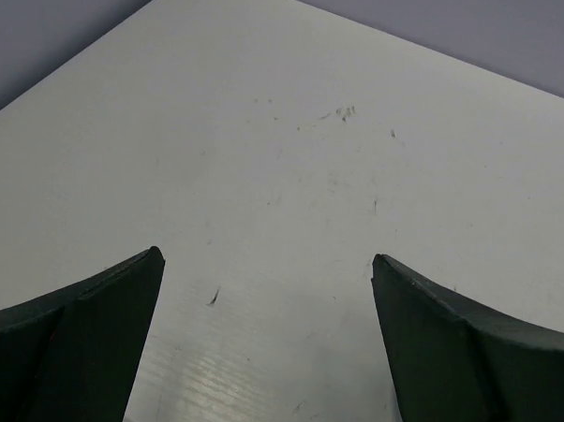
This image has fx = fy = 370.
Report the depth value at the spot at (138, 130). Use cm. 29.9 cm.
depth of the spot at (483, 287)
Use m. 0.266 m.
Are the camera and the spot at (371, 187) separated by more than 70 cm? No.
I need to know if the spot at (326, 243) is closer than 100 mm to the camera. No.
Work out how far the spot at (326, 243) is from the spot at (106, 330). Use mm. 183 mm.
